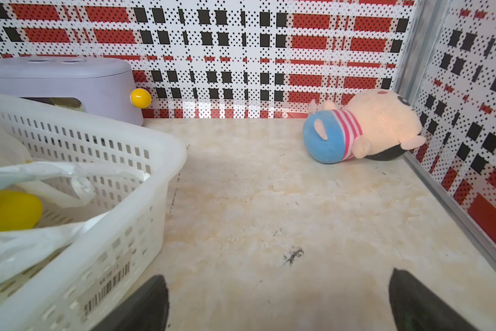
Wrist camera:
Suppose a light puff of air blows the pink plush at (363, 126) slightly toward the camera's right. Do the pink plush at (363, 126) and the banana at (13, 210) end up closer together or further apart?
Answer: further apart
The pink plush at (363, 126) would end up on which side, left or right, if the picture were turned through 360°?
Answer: right
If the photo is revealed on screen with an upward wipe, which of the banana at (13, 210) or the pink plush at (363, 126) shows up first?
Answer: the banana
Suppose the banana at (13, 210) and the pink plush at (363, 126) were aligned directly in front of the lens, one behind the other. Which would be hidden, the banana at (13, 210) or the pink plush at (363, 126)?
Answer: the pink plush
